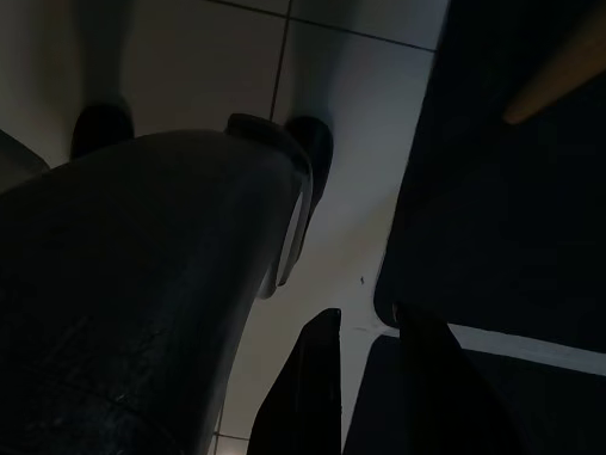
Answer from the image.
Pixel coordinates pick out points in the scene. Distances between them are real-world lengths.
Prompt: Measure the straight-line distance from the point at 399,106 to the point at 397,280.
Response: around 22.0 cm

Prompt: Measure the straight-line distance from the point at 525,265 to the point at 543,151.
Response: around 14.8 cm

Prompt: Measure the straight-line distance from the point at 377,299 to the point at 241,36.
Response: around 36.4 cm

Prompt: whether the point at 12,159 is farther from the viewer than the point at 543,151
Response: no

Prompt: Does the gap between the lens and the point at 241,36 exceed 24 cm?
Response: yes

